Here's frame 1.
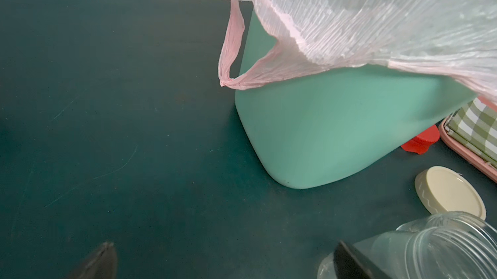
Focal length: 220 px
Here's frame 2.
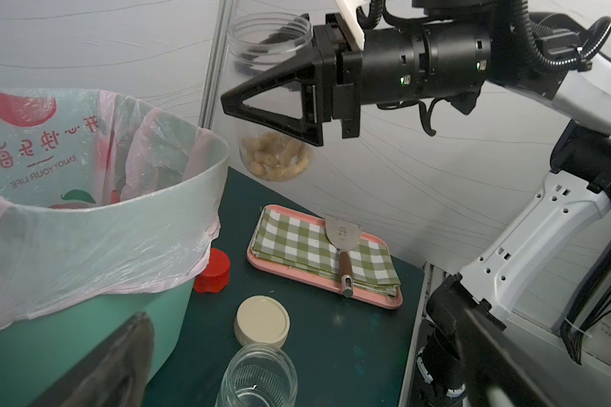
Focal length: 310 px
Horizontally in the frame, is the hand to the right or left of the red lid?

right

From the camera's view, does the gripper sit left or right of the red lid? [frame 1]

left

